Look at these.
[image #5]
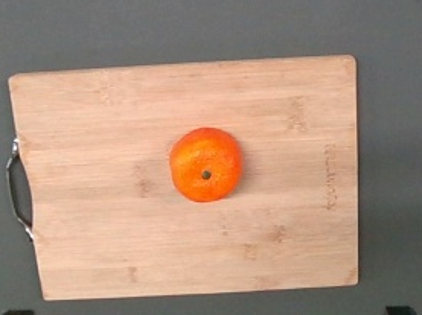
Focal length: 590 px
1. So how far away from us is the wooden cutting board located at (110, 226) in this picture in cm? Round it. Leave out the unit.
59
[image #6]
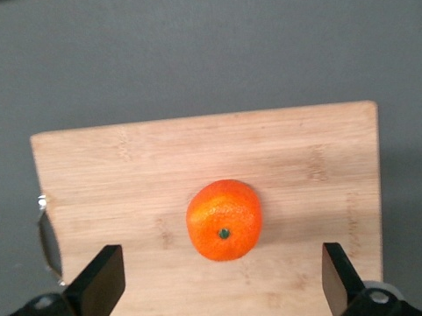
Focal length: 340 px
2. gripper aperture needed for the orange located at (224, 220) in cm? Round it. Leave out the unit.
7
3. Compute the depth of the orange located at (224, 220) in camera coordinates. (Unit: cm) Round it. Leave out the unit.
28
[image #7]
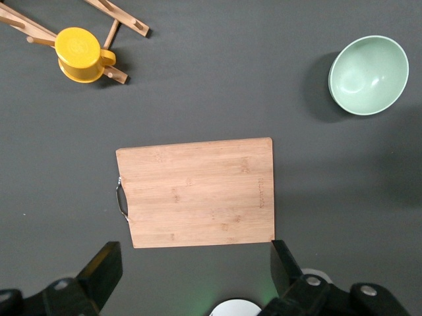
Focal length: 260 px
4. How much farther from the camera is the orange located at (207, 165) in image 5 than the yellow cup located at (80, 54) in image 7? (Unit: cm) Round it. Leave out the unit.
11
